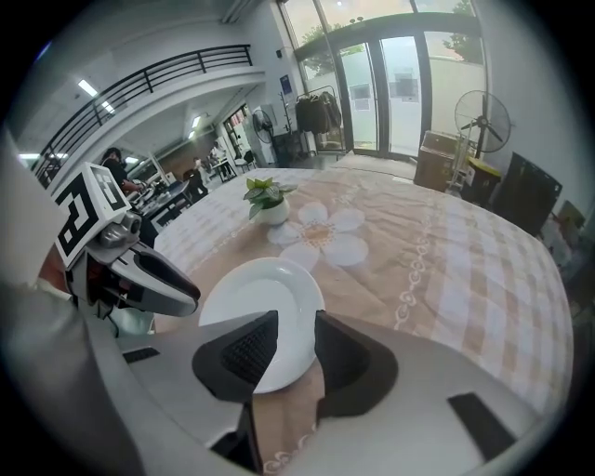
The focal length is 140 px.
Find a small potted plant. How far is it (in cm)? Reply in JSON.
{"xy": [265, 195], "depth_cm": 22.2}
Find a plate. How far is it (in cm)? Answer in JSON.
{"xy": [263, 284], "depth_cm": 17.3}
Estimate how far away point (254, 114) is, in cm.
272.0
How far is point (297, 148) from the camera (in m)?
3.016
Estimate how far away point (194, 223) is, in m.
0.387
